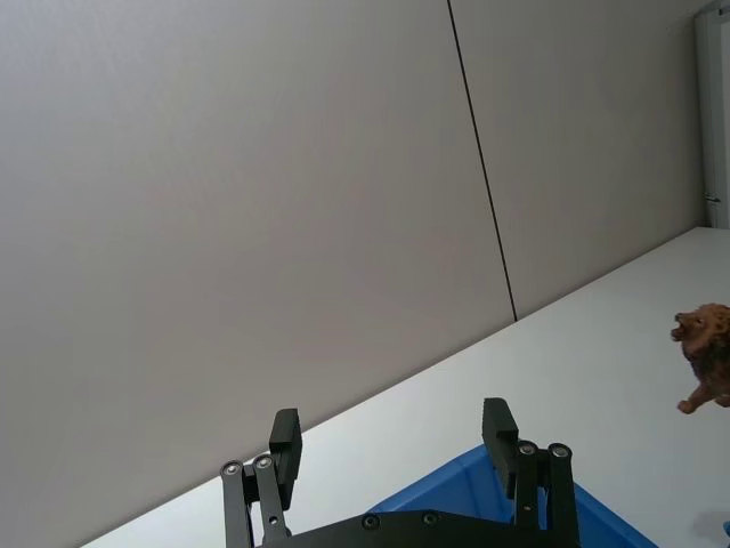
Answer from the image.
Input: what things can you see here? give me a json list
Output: ["wall", "white surface", "lion figurine", "blue container", "gripper fingers"]
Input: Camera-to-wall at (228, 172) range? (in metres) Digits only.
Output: 0.48
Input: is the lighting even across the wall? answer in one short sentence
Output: not quite, the wall looks brighter on the left and dimmer toward the right.
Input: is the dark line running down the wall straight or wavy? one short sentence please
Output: it's a straight, thin line.
